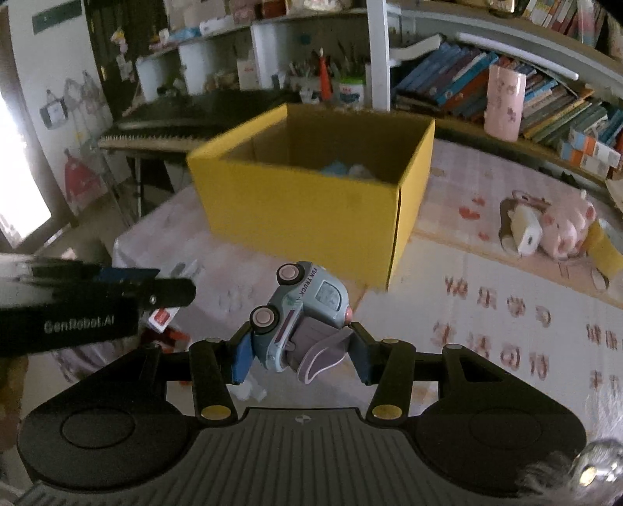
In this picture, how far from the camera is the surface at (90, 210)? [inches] Maybe 79.7 inches.
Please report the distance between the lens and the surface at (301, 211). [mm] Its depth is about 264 millimetres.
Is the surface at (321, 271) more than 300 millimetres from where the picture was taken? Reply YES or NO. NO.
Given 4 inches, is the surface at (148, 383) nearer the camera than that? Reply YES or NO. YES.
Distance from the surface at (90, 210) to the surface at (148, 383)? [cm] I'd say 269.5 centimetres.
